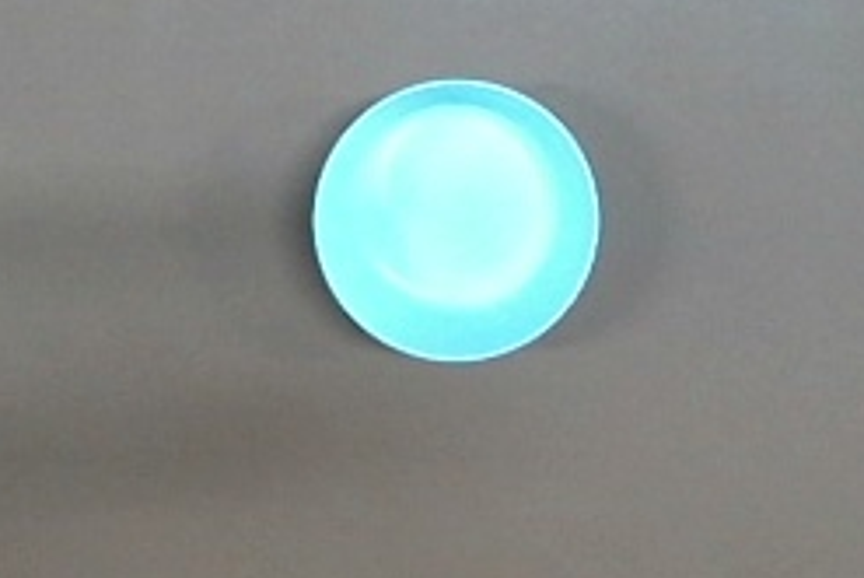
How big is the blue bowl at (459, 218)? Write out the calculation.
True size ≈ 12.4 cm
Opposite edges: (313, 222), (599, 222)
Size in the image = 599 − 313 = 286 px
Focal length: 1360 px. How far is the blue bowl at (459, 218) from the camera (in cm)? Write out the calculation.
Distance from the camera = focal length × true size / size in the image = 1360 × 12.4 / 286 = 59.0 cm
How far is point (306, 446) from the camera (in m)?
0.636
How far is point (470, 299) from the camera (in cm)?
61.4
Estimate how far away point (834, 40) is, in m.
0.596
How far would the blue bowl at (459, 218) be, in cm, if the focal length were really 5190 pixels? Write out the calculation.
Distance from the camera = focal length × true size / size in the image = 5190 × 12.4 / 286 = 225.0 cm
